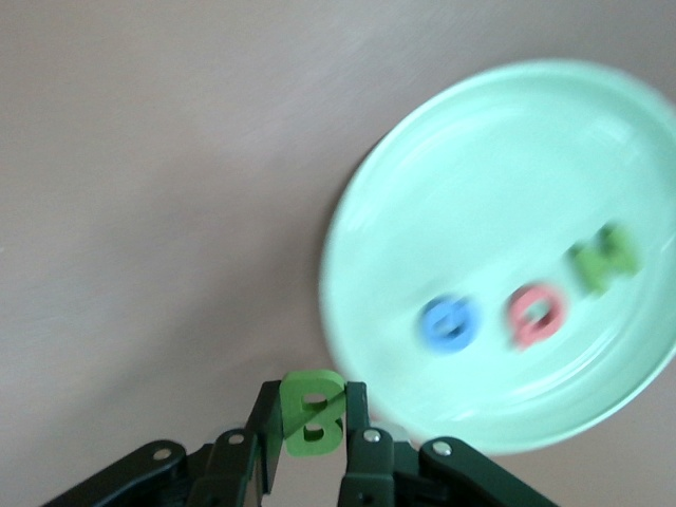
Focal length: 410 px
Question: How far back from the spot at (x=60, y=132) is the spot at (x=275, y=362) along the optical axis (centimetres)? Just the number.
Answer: 3.8

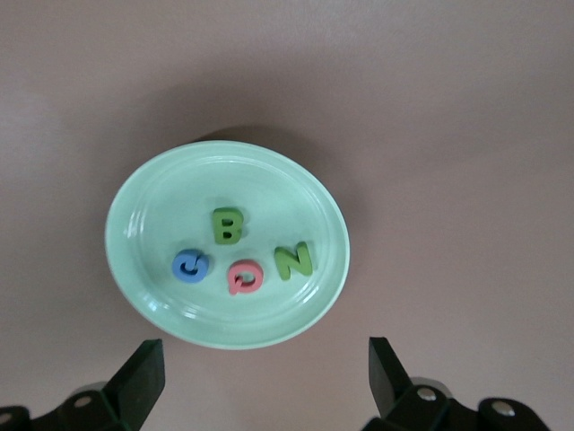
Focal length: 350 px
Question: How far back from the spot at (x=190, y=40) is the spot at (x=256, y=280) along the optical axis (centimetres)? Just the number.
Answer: 7.5

